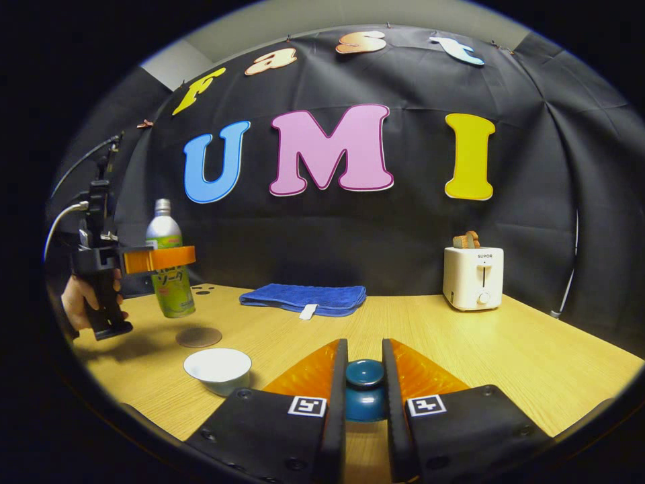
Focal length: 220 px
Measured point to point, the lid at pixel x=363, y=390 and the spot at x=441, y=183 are 61.3 centimetres apart.
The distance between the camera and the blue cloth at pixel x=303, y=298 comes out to 61.9 centimetres.
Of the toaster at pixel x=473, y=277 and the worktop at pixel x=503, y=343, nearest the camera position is the worktop.
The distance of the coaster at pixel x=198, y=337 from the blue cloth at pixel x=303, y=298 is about 34.2 centimetres.
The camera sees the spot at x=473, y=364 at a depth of 19.9 centimetres.
